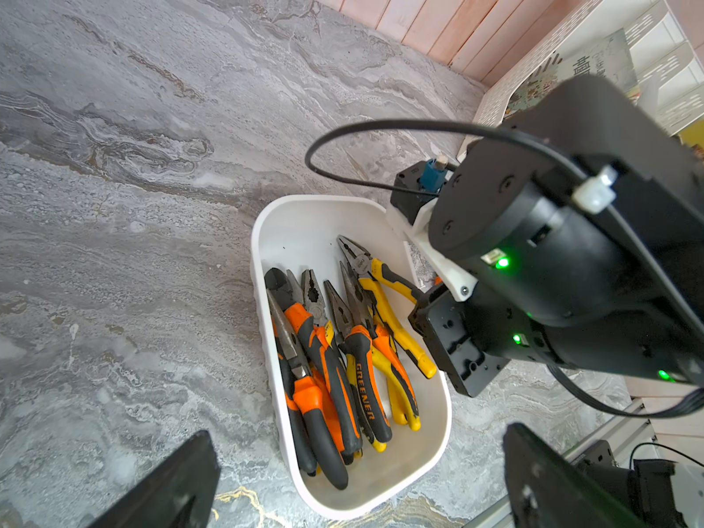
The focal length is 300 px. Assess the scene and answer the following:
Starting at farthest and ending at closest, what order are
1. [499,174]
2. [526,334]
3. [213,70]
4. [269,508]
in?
1. [213,70]
2. [269,508]
3. [526,334]
4. [499,174]

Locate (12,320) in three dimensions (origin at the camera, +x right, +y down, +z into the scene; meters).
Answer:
(-0.230, 0.036, 0.206)

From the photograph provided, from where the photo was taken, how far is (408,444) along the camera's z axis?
0.270m

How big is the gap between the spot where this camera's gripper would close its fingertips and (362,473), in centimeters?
18.9

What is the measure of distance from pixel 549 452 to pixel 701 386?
2.47 inches

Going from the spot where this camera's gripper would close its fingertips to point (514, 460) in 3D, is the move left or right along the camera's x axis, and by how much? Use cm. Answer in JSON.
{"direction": "right", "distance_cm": 4.5}

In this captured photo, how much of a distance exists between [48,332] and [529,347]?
0.313 metres

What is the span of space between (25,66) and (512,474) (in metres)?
0.420

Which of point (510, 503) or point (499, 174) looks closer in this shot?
point (510, 503)

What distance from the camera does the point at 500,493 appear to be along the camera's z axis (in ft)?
1.154

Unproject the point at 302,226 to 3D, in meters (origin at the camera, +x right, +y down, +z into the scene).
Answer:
(-0.050, -0.035, 0.305)

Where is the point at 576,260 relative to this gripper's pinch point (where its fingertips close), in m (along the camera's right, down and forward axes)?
(0.071, -0.053, 0.001)

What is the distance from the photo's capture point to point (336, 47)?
0.463 metres

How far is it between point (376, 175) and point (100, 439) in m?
0.373

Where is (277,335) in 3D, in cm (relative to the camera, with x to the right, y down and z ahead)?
(-6.0, 5.4, 24.1)

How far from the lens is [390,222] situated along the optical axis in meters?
0.220

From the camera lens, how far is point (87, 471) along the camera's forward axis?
7.85 inches

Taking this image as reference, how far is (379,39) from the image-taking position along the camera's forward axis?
532 millimetres

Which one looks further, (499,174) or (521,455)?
(499,174)

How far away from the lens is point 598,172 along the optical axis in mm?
84

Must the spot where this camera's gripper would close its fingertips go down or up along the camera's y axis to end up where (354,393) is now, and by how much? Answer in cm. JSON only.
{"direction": "down", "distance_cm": 5.5}

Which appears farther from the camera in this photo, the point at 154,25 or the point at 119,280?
the point at 154,25

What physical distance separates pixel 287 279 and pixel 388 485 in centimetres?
18.0

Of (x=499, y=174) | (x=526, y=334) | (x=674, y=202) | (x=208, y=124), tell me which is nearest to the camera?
(x=674, y=202)

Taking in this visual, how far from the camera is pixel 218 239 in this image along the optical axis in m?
0.287

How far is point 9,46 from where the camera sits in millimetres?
256

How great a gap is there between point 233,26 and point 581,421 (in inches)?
29.34
